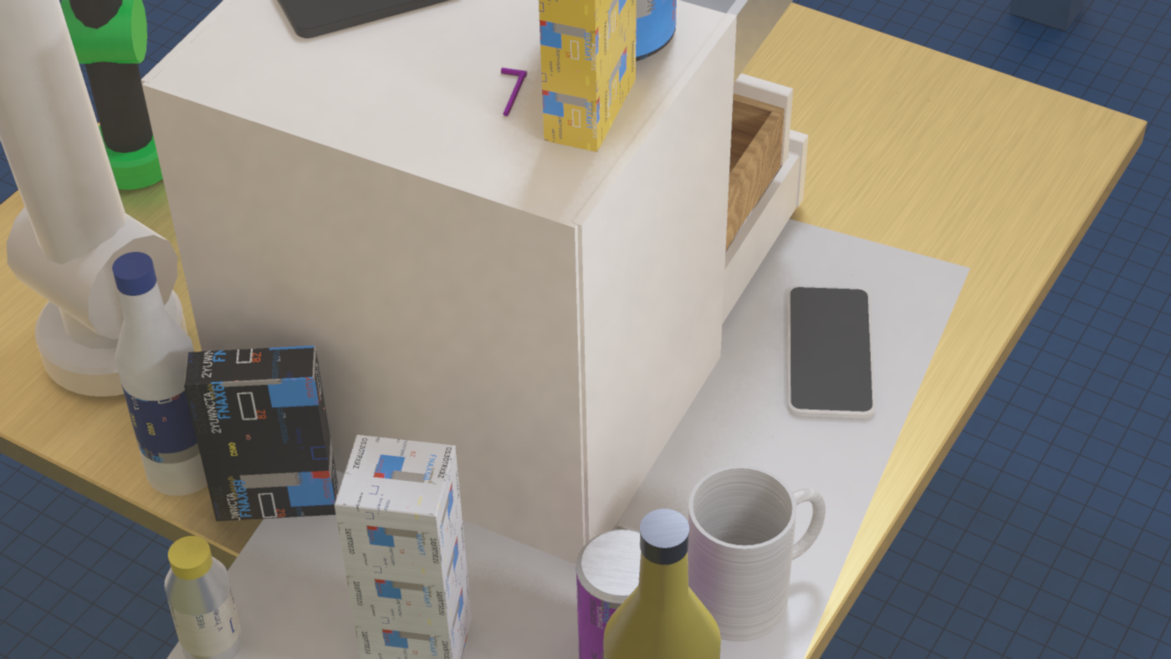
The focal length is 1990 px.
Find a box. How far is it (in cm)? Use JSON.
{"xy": [262, 432], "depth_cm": 152.4}
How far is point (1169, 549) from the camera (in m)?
2.318
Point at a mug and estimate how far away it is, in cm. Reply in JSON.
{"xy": [746, 571], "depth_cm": 144.6}
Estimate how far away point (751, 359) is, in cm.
171.4
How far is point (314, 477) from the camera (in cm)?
156.5
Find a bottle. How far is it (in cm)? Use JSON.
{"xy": [155, 380], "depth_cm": 151.9}
